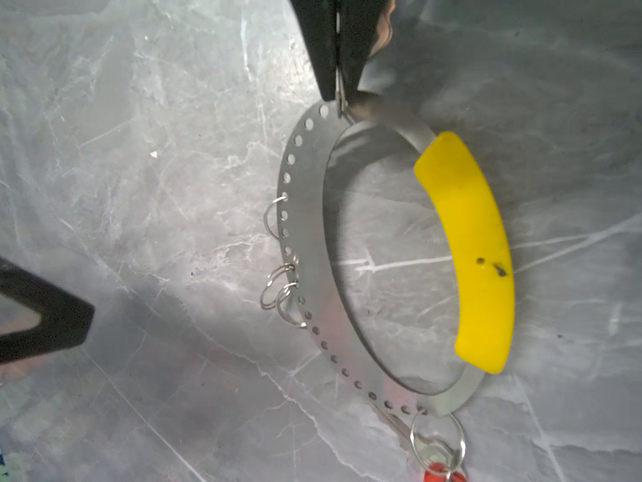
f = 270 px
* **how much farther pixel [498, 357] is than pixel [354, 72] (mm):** 21
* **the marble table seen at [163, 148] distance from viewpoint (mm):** 168
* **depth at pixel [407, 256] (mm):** 115
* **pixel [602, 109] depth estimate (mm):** 81
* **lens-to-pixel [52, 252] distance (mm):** 243
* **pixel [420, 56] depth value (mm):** 101
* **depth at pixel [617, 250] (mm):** 85
